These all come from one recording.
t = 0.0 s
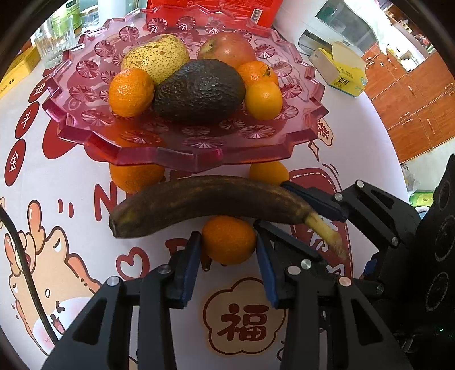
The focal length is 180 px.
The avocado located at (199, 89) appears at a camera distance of 11 cm.
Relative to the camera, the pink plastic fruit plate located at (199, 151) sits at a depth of 9 cm.
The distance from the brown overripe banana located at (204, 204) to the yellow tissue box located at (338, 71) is 39 cm.
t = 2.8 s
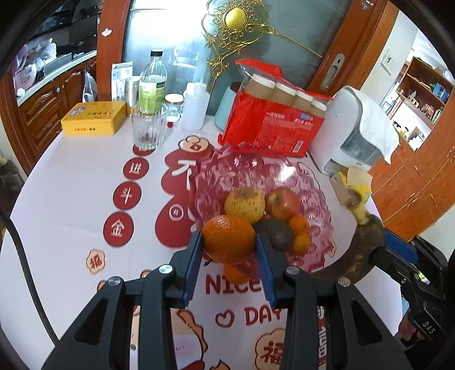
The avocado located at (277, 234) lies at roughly 25 cm from the camera.
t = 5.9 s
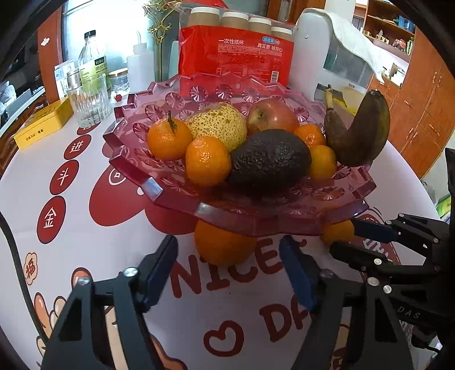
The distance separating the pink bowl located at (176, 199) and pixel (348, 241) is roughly 16 cm.
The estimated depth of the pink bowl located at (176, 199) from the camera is 8 cm.
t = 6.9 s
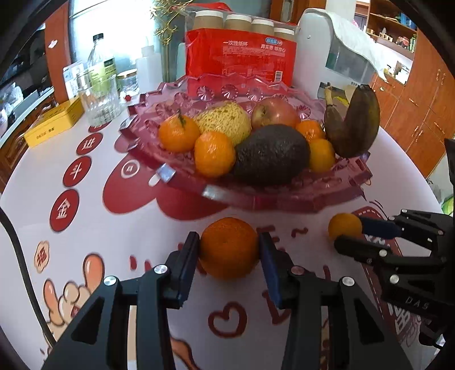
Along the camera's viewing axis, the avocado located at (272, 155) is 14 cm out.
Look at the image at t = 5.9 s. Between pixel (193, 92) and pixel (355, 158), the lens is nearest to pixel (355, 158).
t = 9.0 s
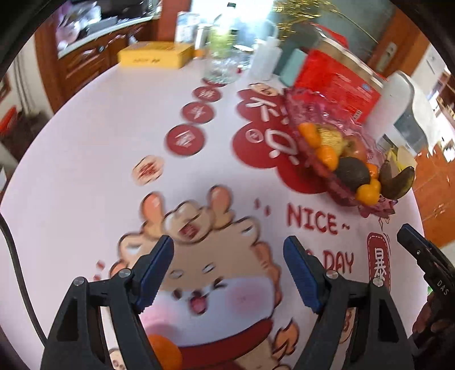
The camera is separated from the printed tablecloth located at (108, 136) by 20 cm.
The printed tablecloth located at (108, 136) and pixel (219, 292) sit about 24 cm from each other.
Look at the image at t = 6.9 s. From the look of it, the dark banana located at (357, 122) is 9 cm from the camera.
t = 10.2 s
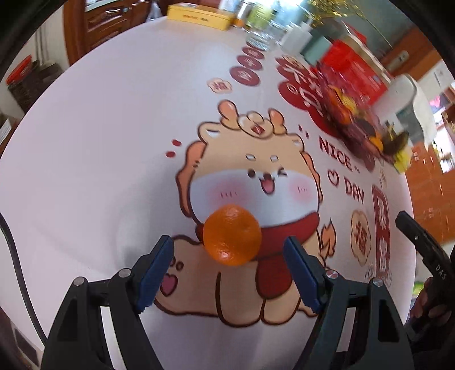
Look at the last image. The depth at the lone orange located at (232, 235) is 12 cm.
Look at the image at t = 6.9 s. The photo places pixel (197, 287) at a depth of 12 cm.
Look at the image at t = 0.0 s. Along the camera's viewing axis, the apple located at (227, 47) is 13 cm out.
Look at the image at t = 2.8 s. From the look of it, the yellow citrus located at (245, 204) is 27 cm from the camera.
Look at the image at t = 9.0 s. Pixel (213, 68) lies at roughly 30 cm from the camera.
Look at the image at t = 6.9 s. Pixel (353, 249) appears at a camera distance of 11 cm.
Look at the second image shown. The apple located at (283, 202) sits 30 cm from the camera.
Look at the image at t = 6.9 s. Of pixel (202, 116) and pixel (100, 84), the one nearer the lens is pixel (202, 116).
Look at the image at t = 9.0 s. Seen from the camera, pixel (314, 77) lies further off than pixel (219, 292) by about 15 cm.
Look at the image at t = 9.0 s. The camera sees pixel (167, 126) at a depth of 23 cm.
